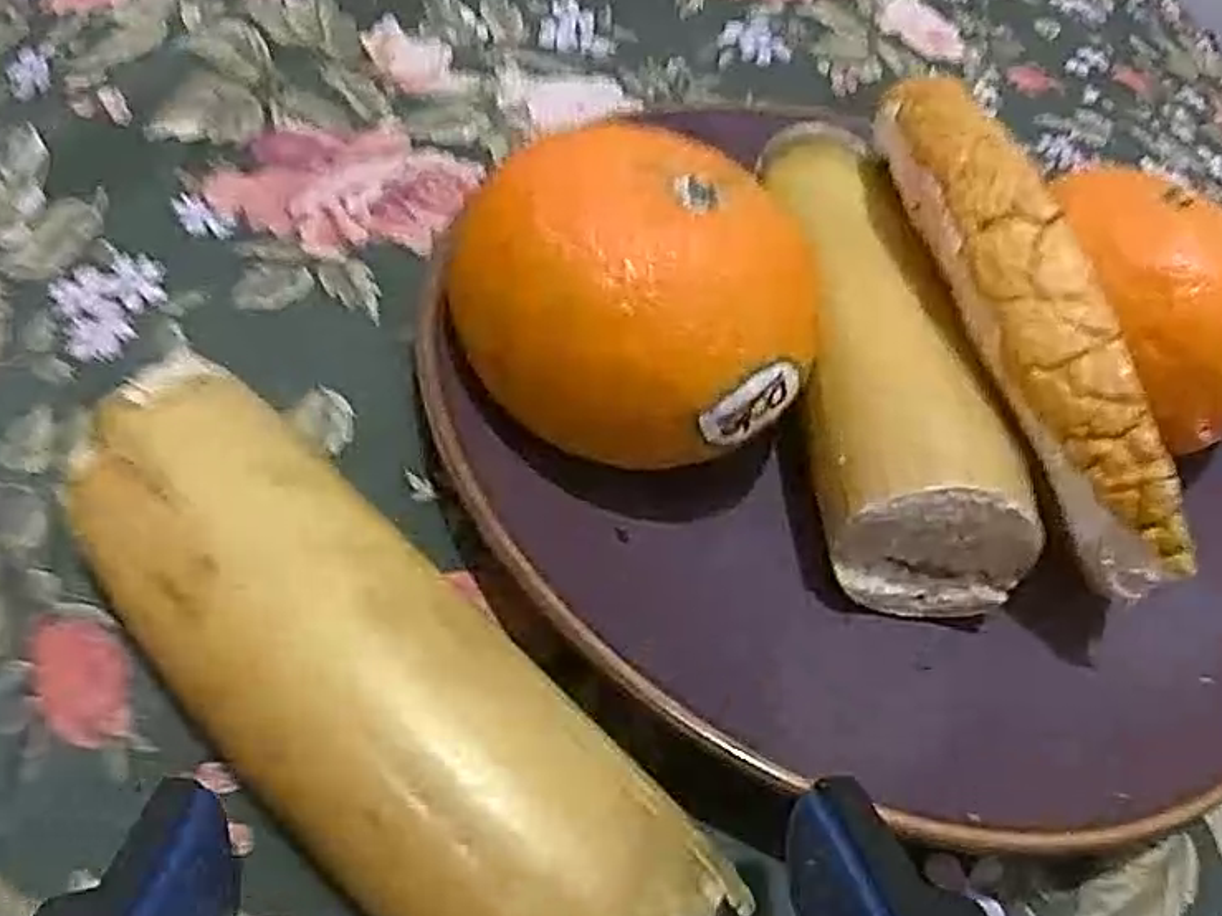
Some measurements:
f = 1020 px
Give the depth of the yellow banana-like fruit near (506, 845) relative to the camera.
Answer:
10.9 cm
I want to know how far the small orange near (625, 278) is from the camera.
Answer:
14.5 cm
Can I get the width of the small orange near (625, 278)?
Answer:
5.9 cm
